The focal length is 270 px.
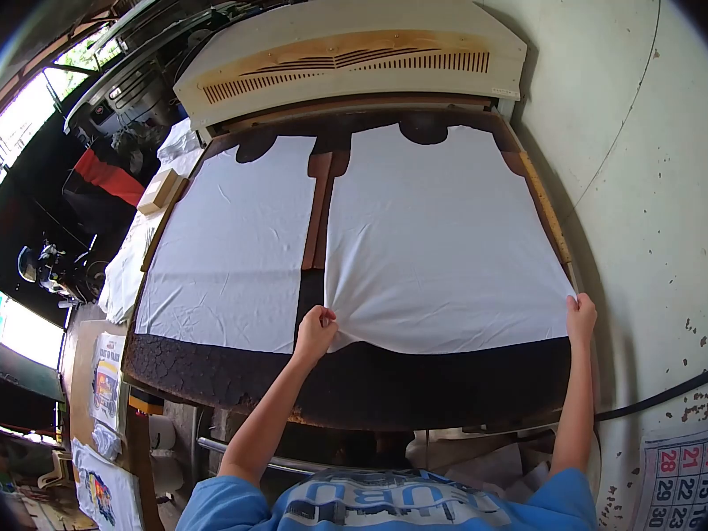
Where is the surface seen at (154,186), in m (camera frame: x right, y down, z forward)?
(-1.216, -0.498, 1.278)

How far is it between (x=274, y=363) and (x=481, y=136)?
0.92 metres

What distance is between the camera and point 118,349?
77.3 centimetres

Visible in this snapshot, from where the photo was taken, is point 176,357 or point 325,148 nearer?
point 176,357

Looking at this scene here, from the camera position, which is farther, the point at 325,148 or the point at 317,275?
the point at 325,148

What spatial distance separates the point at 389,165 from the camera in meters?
0.75

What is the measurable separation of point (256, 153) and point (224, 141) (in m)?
0.25

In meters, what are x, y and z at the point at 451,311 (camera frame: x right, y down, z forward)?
(0.193, 0.090, 0.513)

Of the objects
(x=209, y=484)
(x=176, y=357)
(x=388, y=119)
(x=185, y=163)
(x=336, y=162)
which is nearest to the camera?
(x=209, y=484)

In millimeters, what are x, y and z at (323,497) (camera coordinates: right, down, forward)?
(-36, 255, 218)

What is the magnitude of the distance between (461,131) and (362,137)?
0.34 metres

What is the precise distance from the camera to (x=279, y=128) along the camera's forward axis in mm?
944

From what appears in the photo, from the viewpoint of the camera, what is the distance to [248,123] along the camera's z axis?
1083 millimetres

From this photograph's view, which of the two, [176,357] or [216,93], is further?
[216,93]

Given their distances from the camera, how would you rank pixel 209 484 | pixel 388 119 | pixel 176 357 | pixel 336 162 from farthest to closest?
pixel 388 119, pixel 336 162, pixel 176 357, pixel 209 484

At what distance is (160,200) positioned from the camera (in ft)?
4.16

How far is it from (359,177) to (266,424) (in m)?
0.64

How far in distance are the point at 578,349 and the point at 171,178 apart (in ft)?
6.30

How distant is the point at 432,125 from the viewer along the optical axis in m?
0.83

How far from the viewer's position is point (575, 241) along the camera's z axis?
2.057ft

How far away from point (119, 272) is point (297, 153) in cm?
105.2

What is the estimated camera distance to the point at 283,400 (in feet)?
1.19

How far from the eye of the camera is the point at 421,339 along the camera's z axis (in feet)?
1.61
